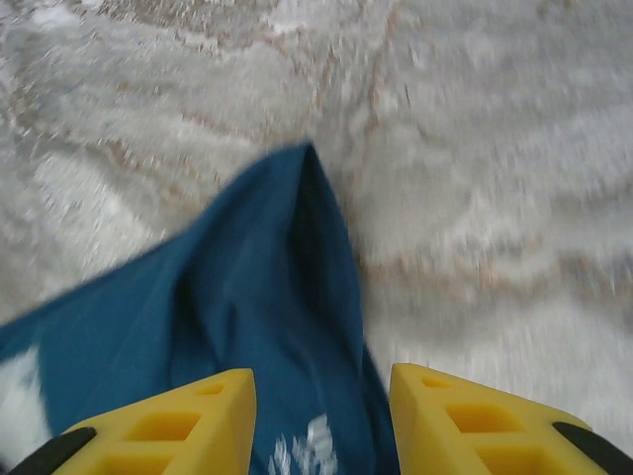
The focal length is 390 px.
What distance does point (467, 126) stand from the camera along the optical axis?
0.608 ft

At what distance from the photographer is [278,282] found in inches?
7.37

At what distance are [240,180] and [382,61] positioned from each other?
0.310ft

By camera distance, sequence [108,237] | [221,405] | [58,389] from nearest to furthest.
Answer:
[221,405], [58,389], [108,237]

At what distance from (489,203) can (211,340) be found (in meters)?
0.15

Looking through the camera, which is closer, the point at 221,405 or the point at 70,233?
the point at 221,405

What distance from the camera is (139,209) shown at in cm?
22.6

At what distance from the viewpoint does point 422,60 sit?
19.2cm

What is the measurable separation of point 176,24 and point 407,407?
244 millimetres

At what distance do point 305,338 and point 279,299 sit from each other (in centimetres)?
2.2

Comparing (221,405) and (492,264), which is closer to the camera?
(221,405)

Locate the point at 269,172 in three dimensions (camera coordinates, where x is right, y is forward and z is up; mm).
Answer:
(-24, 194, 33)

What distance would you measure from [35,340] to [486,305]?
0.24 m

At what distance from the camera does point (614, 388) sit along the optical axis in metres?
0.16

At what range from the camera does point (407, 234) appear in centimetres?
18.9

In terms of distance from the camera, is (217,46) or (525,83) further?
(217,46)

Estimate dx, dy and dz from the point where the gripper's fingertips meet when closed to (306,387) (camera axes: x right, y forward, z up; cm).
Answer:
(-0.6, 8.3, -3.3)

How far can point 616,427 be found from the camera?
0.16 meters

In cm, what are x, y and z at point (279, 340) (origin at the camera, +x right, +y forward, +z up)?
(-1.8, 18.0, -4.8)

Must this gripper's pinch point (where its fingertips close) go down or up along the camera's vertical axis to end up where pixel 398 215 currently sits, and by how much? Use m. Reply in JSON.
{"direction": "up", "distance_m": 0.047}

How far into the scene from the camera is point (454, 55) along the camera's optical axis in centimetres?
18.9

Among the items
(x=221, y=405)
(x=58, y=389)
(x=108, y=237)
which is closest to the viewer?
(x=221, y=405)

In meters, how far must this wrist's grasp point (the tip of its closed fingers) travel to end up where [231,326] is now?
0.10

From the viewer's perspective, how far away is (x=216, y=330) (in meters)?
0.18

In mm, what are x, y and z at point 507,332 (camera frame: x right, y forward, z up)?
(87, 176, -43)

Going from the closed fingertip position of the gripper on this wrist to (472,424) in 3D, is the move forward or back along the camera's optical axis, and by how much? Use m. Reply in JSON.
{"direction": "back", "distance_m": 0.021}

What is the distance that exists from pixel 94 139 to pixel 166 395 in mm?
215
